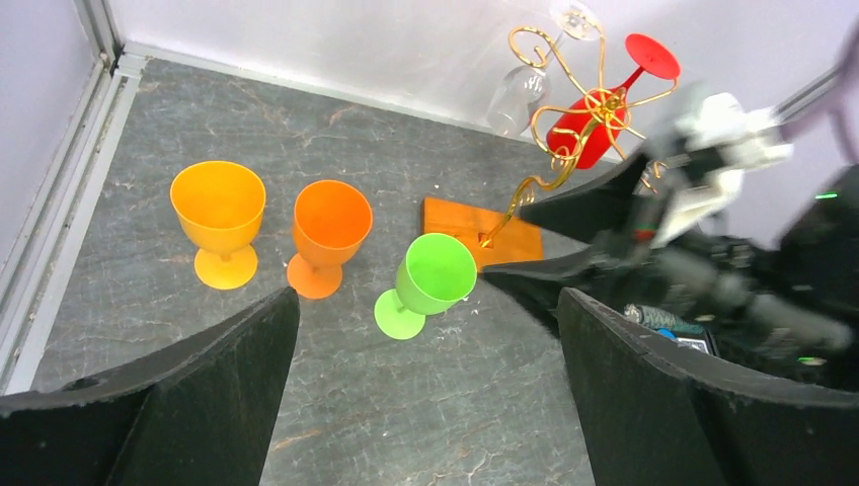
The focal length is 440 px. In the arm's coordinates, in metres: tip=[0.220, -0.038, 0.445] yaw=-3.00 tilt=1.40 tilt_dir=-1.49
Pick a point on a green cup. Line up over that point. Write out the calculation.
Green cup: pixel (437, 273)
Where the gripper would land: (305, 434)
Offset right in the image: about 0.121 m
Offset up in the image: about 0.173 m
Image right, in the arm's axes = (cos(yaw), sin(yaw)) = (cos(-3.00), sin(-3.00)) = (-0.990, -0.141)
Image up, in the arm's axes = (-sin(yaw), cos(yaw)) = (0.141, -0.990)
Move = offset right * image right + offset up * image up = 0.121 * (-0.990, -0.141) + 0.173 * (0.141, -0.990) = (-0.095, -0.188) m
New position = tip + move = (0.220, -0.038) + (-0.095, -0.188) = (0.125, -0.226) m
Distance to move = sqrt((-0.095)^2 + (-0.188)^2) = 0.211 m
Lined up before the move (within 0.02 m)? 0.211 >= 0.02, so no
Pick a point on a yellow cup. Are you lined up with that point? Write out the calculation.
Yellow cup: pixel (216, 189)
Where the gripper would land: (305, 434)
Offset right in the image: about -0.138 m
Offset up in the image: about 0.225 m
Image right, in the arm's axes = (cos(yaw), sin(yaw)) = (cos(-3.00), sin(-3.00)) = (-0.990, -0.141)
Image up, in the arm's axes = (-sin(yaw), cos(yaw)) = (0.141, -0.990)
Move = offset right * image right + offset up * image up = -0.138 * (-0.990, -0.141) + 0.225 * (0.141, -0.990) = (0.168, -0.203) m
New position = tip + move = (0.220, -0.038) + (0.168, -0.203) = (0.388, -0.241) m
Distance to move = sqrt(0.168^2 + (-0.203)^2) = 0.264 m
Lined up (within 0.02 m)? 0.264 >= 0.02, so no
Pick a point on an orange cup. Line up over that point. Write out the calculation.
Orange cup: pixel (332, 222)
Where the gripper would land: (305, 434)
Offset right in the image: about -0.009 m, after correcting for the viewing angle (in raw pixels, the point is right of the landing spot)
Offset up in the image: about 0.225 m
Image right, in the arm's axes = (cos(yaw), sin(yaw)) = (cos(-3.00), sin(-3.00)) = (-0.990, -0.141)
Image up, in the arm's axes = (-sin(yaw), cos(yaw)) = (0.141, -0.990)
Move = offset right * image right + offset up * image up = -0.009 * (-0.990, -0.141) + 0.225 * (0.141, -0.990) = (0.041, -0.221) m
New position = tip + move = (0.220, -0.038) + (0.041, -0.221) = (0.261, -0.259) m
Distance to move = sqrt(0.041^2 + (-0.221)^2) = 0.225 m
Lined up before the move (within 0.02 m)? 0.225 >= 0.02, so no
